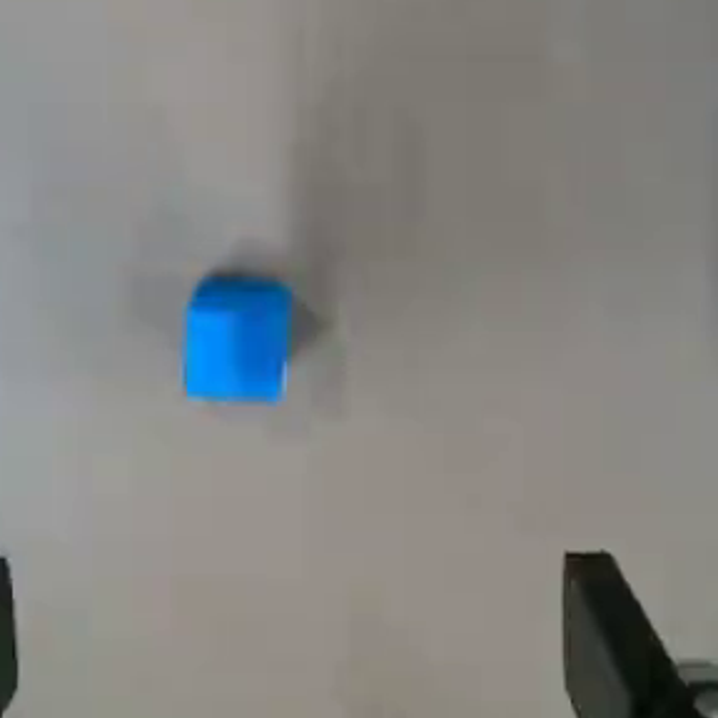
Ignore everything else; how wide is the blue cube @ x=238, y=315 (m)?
Somewhere near 0.021 metres.
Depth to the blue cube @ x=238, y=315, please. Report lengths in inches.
Depth: 7.5 inches.
